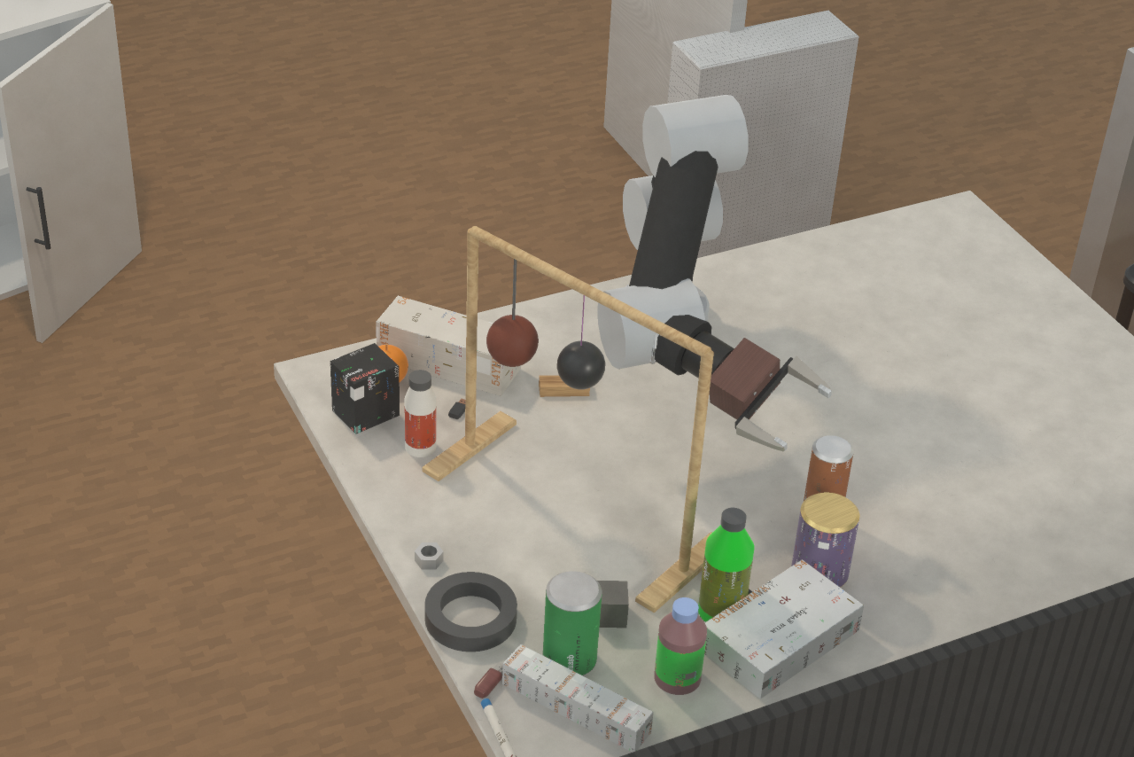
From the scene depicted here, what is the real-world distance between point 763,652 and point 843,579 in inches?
7.90

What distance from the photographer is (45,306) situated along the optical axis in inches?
160.96

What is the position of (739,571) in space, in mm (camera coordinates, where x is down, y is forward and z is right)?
(234, 2340, 209)

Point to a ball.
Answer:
(580, 365)

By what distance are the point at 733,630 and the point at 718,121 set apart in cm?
69.8

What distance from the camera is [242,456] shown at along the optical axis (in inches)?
152.13

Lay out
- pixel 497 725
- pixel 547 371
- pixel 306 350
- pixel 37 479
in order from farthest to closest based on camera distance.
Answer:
pixel 306 350 > pixel 37 479 > pixel 547 371 > pixel 497 725

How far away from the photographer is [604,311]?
254.0 centimetres

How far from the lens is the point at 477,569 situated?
2460mm

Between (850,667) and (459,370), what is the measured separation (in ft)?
2.375

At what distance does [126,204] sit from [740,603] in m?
2.340

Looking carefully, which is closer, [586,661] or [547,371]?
[586,661]

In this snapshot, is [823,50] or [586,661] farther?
[823,50]

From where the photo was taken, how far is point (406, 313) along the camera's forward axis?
2.759 meters

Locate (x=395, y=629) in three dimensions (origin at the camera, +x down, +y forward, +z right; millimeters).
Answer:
(457, 3514, -312)

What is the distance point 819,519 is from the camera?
2.397 metres

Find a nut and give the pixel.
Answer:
(429,560)

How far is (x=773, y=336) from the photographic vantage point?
2869 mm

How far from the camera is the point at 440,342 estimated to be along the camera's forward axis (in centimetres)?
271.6
